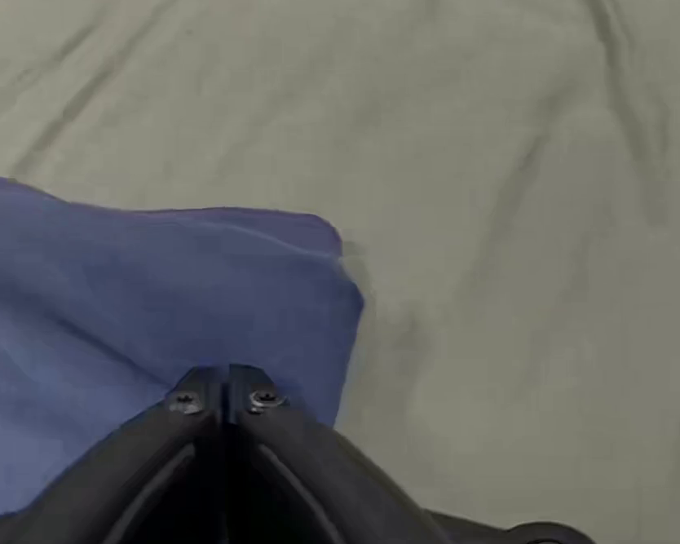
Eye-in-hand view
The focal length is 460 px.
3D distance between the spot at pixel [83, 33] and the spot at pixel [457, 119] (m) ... 0.297
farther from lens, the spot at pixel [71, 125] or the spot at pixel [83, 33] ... spot at pixel [83, 33]
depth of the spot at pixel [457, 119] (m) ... 0.202
